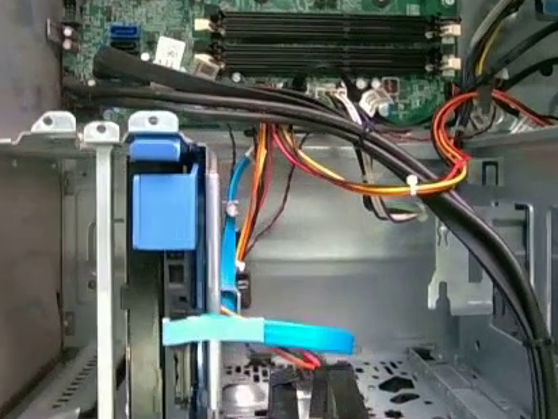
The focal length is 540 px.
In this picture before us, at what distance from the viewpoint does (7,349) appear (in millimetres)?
245

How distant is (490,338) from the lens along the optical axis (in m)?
0.305

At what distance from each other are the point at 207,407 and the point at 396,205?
0.541ft

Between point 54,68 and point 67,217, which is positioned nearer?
point 54,68

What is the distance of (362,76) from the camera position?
0.325 m

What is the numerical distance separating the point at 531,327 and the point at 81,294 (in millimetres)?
256

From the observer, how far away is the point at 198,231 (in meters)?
0.196

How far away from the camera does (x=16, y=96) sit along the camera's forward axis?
259 millimetres

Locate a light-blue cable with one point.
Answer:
(256, 331)

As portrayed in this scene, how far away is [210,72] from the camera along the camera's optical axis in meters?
0.266

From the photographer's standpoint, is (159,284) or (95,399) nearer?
(159,284)

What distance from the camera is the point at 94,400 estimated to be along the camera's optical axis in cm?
24.1

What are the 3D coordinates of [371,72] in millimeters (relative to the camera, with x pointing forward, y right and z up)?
(327, 57, 85)

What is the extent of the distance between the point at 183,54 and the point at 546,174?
0.587 feet

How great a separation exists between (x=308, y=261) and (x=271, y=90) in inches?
5.00

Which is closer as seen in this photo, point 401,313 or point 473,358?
point 473,358

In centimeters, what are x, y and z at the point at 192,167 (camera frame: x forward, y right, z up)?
(19.9, -3.2, 1.6)

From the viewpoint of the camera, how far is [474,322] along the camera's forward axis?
0.325 m
